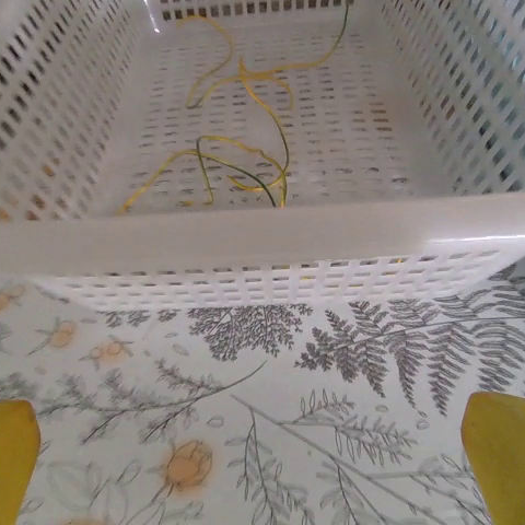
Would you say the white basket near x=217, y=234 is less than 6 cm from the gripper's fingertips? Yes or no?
Yes.
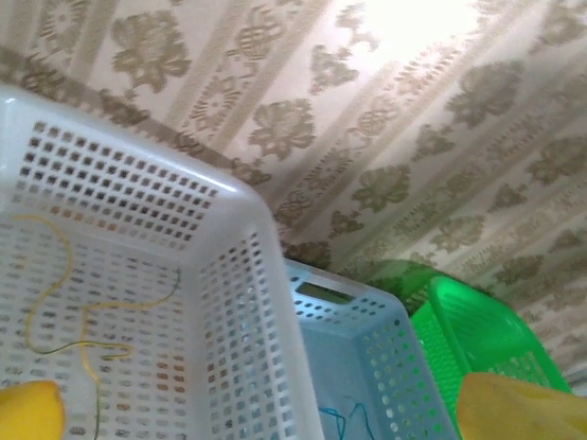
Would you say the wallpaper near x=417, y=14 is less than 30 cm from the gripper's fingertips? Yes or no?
No.
